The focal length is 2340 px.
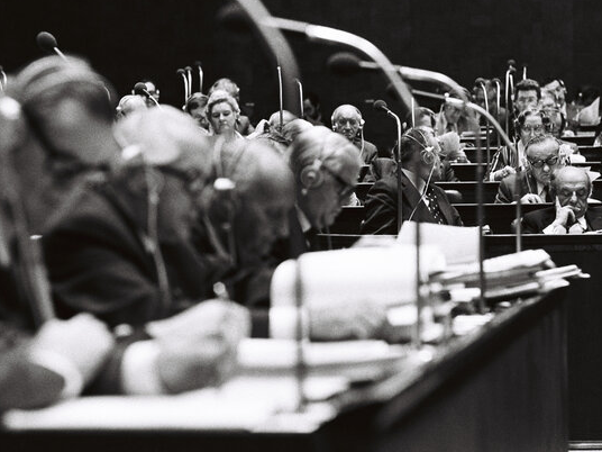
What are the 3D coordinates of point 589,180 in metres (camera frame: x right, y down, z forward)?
(1.57, -0.25, 12.73)

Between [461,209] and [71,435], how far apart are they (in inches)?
404

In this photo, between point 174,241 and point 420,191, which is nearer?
point 174,241

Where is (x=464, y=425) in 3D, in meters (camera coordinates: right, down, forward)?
(0.31, 0.37, 4.40)

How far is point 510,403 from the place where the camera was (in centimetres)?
554

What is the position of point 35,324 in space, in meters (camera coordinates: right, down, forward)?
(-0.44, 0.16, 3.87)

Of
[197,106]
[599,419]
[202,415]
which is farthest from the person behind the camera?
[197,106]

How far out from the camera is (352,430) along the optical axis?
292cm

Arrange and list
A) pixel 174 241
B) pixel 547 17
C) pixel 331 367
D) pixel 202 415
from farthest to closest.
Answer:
pixel 547 17, pixel 174 241, pixel 331 367, pixel 202 415

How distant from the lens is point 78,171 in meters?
3.92

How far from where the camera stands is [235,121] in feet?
45.9

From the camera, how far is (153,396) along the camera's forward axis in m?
3.45

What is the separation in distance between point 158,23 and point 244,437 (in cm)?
2200

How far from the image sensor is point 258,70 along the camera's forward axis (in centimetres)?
2558

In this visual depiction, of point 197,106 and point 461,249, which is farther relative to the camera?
point 197,106

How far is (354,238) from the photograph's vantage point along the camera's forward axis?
1159cm

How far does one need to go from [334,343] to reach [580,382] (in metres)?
6.84

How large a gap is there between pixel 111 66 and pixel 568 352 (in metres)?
13.5

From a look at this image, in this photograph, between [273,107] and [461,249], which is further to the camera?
[273,107]

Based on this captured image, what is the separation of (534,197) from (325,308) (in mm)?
9344

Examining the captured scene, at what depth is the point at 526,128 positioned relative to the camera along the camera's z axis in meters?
17.1

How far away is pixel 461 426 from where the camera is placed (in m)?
4.33

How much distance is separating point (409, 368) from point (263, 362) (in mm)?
240
